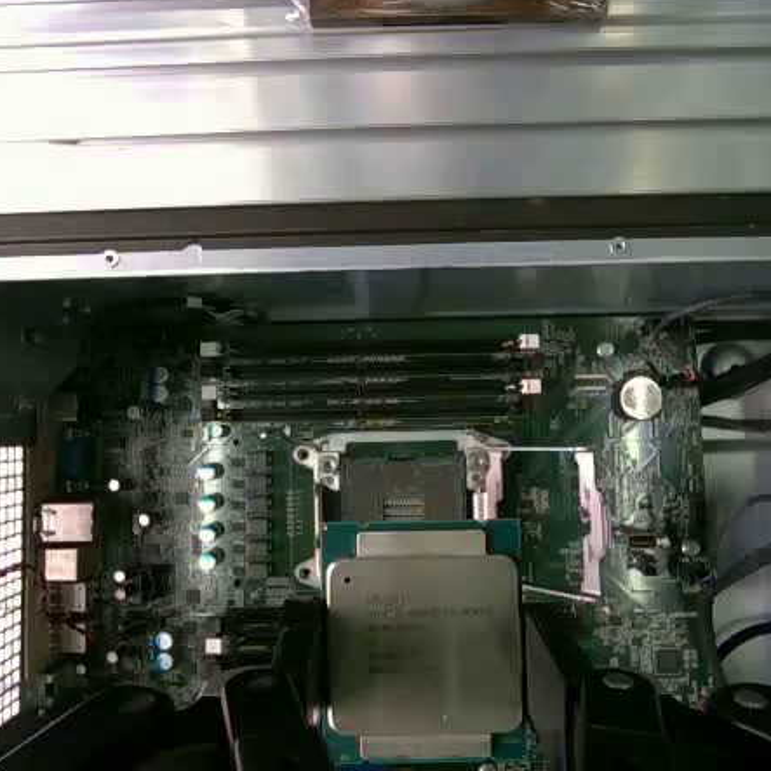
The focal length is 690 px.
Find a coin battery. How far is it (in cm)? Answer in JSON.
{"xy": [639, 395], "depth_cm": 32.5}
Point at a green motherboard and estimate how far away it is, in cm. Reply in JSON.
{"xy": [159, 512], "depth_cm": 32.9}
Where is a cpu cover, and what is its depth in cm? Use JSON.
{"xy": [566, 519], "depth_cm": 32.5}
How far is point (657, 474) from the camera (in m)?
0.327
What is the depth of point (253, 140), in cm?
36.0
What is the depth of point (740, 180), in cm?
35.1
